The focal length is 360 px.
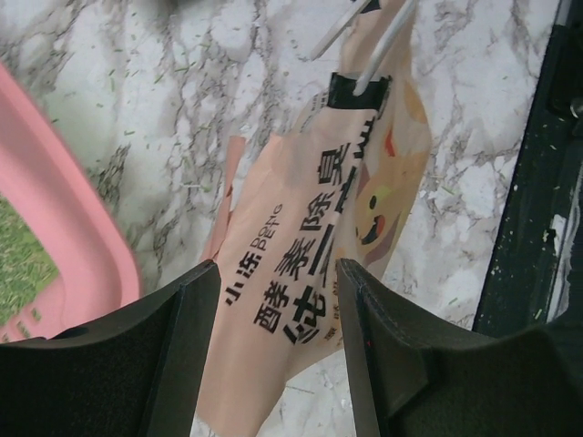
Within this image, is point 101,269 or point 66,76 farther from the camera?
point 66,76

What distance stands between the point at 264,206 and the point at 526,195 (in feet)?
0.954

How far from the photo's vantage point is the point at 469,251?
350 millimetres

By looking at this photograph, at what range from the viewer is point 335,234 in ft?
0.568

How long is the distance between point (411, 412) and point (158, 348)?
0.183 ft

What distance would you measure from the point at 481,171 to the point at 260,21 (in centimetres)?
28.4

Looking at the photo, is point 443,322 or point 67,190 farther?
point 67,190

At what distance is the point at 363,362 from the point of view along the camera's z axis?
0.098 meters

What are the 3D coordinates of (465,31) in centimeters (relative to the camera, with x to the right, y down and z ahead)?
(19.2, -21.5, 39.6)

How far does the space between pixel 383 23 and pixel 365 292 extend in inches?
7.12

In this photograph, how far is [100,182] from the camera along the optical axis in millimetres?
346

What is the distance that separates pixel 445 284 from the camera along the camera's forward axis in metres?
0.343

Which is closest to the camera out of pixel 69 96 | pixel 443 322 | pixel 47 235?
pixel 443 322

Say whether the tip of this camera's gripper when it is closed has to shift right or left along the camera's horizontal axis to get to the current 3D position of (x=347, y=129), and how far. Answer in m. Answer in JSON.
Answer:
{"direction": "right", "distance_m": 0.035}

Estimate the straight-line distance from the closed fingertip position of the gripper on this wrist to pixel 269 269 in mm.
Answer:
43

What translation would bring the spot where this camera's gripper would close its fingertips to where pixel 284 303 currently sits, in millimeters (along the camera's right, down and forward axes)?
(2, 19, 16)

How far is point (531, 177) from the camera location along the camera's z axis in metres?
0.368

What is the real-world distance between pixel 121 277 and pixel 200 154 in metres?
0.153

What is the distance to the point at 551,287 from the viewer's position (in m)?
0.347

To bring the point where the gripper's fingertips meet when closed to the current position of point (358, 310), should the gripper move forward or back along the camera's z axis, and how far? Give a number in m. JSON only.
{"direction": "back", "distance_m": 0.045}

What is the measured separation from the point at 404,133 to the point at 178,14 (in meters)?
0.295

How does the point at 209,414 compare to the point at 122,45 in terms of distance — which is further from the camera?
the point at 122,45

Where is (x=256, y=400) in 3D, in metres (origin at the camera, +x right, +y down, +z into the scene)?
(-0.017, 0.076, 0.153)

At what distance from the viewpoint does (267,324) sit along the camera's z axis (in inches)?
6.62

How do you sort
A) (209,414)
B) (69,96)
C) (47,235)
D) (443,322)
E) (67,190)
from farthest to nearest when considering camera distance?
1. (69,96)
2. (67,190)
3. (47,235)
4. (209,414)
5. (443,322)

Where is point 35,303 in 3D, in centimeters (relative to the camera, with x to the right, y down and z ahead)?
(-17.9, 5.6, 24.4)

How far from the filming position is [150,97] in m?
0.364
